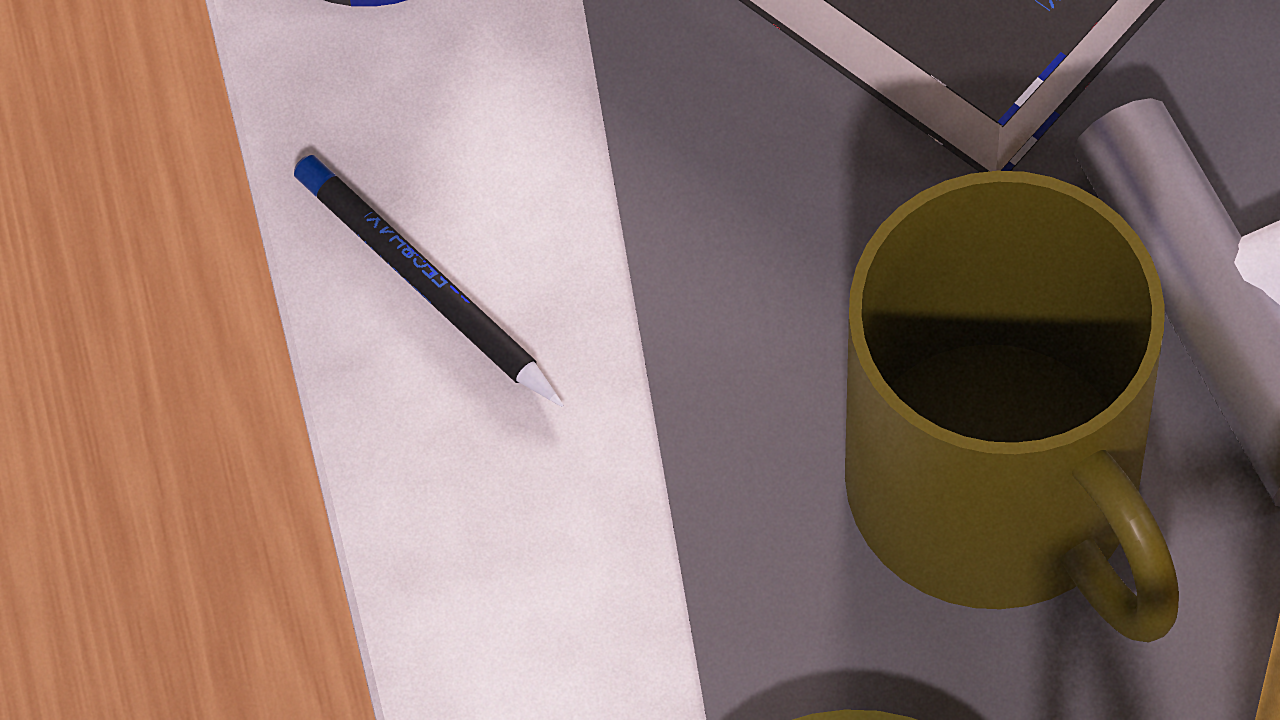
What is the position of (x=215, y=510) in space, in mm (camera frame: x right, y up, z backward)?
(-190, -67, -2231)

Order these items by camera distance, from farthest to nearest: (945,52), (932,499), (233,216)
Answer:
(233,216), (945,52), (932,499)

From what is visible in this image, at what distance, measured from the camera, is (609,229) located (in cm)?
130.9

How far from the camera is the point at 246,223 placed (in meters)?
2.292

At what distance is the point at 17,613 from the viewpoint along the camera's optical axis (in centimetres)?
221.2

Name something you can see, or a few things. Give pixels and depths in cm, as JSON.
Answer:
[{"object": "pen", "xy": [423, 276], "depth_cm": 129.6}]

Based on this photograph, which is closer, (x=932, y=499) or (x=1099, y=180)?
(x=932, y=499)

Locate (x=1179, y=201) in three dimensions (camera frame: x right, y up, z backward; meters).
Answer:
(0.138, 0.041, -1.277)

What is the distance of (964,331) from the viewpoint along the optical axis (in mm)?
1277

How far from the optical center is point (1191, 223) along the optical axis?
1.274 meters

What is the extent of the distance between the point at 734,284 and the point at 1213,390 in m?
0.128

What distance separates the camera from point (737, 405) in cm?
128.5

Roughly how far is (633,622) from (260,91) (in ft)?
0.601

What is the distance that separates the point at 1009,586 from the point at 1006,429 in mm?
49

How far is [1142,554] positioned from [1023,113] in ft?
0.526

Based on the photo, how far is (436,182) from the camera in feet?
4.319

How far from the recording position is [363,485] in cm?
128.0
